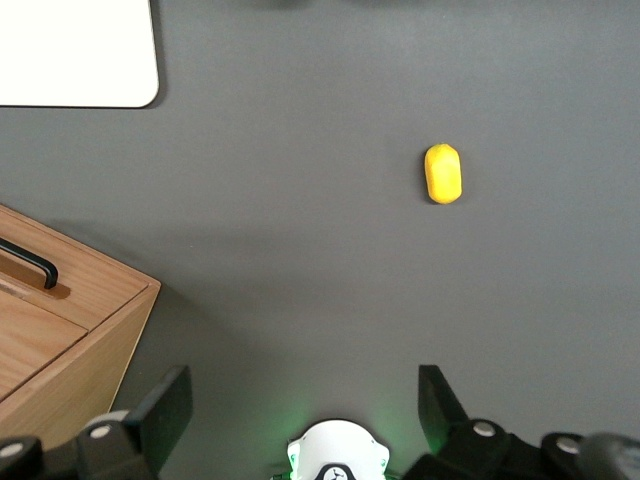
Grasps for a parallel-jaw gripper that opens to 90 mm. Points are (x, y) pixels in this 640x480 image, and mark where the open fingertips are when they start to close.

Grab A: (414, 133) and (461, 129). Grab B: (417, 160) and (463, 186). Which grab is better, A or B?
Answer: B

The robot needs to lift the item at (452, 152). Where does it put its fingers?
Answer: [[417, 176], [462, 170]]

